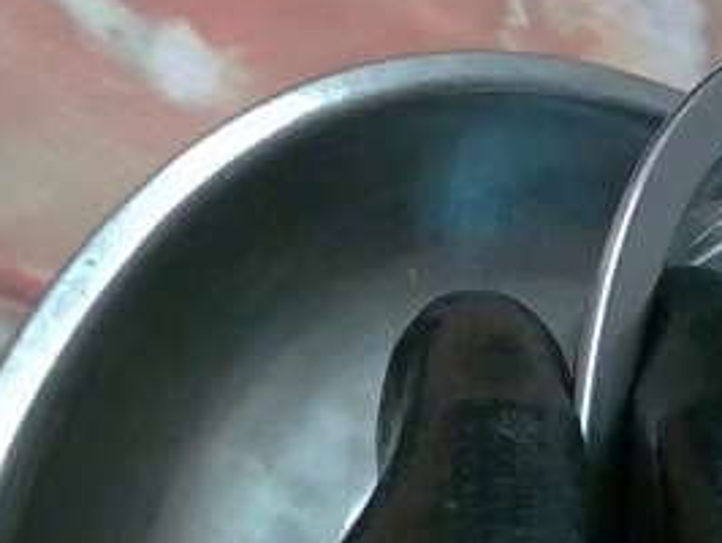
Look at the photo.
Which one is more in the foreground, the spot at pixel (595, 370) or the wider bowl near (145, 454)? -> It's the spot at pixel (595, 370).
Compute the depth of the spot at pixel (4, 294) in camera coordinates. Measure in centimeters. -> It's roughly 15.1 cm from the lens.
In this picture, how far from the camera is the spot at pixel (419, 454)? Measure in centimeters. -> 7.1 cm.
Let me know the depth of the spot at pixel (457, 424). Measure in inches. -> Around 2.9 in.
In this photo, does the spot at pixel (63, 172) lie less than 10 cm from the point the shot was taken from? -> No
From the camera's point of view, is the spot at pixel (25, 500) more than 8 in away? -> No
